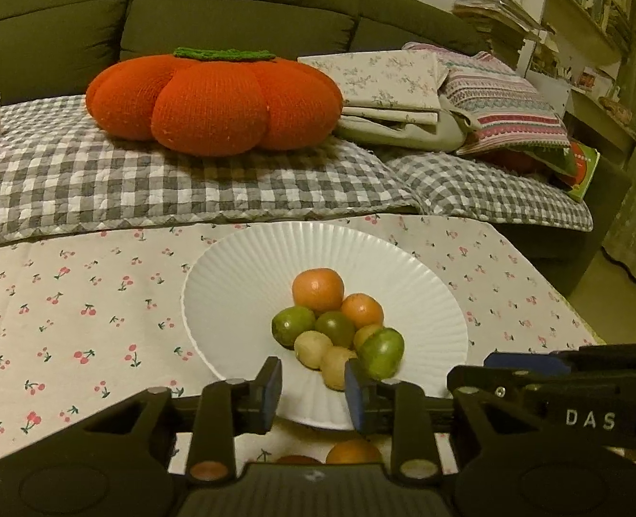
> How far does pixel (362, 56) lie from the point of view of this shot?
Looks like 67.6 centimeters.
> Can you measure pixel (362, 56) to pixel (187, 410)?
It comes to 76.7 centimeters.
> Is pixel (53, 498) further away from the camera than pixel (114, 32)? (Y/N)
N
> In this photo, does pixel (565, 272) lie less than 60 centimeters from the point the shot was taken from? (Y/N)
N
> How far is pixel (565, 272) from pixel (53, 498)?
Close to 105.3 centimeters.
